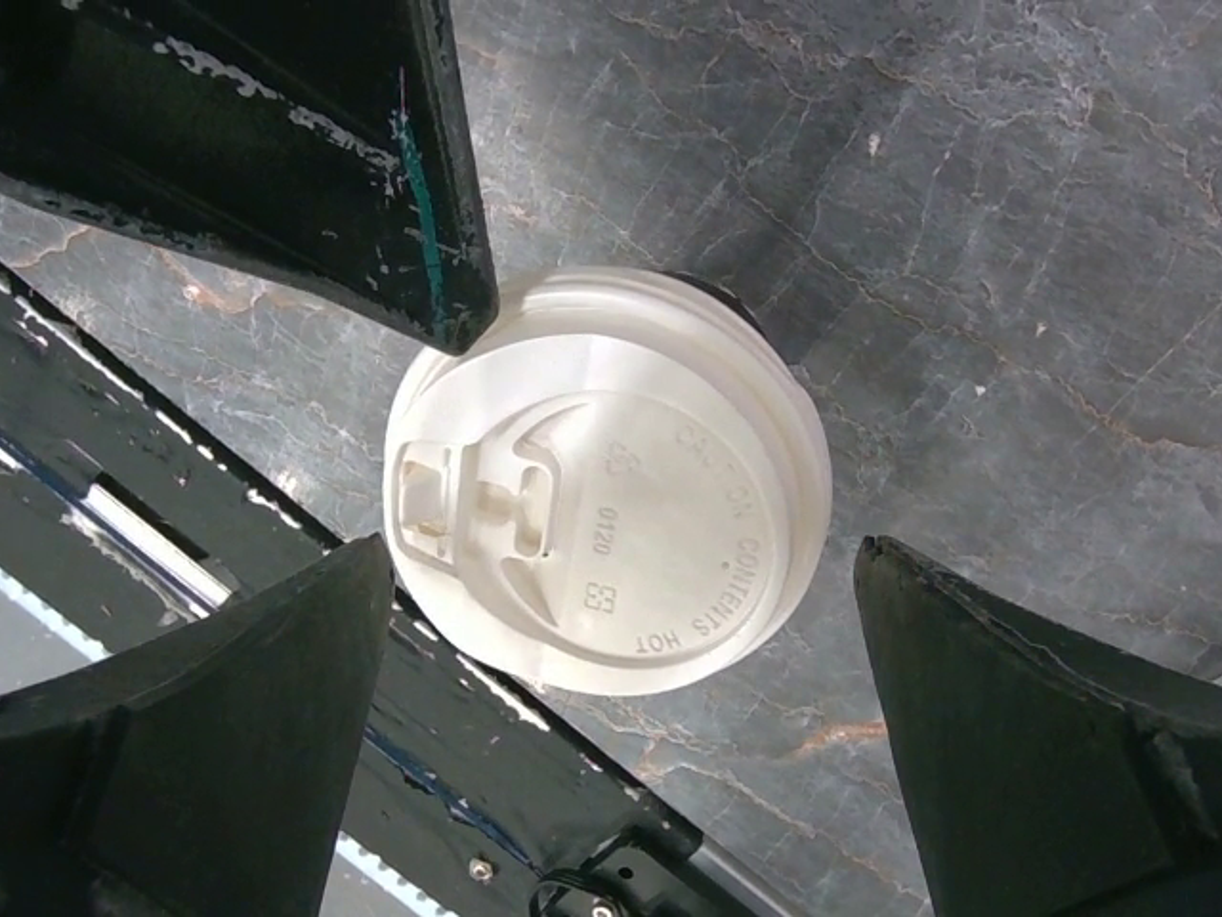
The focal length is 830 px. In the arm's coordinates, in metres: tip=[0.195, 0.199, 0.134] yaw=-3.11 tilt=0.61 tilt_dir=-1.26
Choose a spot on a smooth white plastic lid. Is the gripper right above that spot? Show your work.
Smooth white plastic lid: at (608, 486)
Where the gripper would land: (627, 542)
Offset right in the image ≈ -0.003 m
Offset up in the image ≈ 0.012 m
Image right, in the arm's axes = (cos(yaw), sin(yaw)) = (cos(-3.11), sin(-3.11)) = (-1.000, -0.032)
Image up, in the arm's axes = (-sin(yaw), cos(yaw)) = (0.032, -1.000)
Move = offset right × image right + offset up × image up = -0.003 × (-1.000, -0.032) + 0.012 × (0.032, -1.000) = (0.003, -0.012) m
Target = tip + move = (0.195, 0.199) + (0.003, -0.012) = (0.198, 0.187) m
Length of the move = √(0.003² + (-0.012)²) = 0.012 m
Lined up (within 0.02 m)? 0.012 < 0.02, so yes
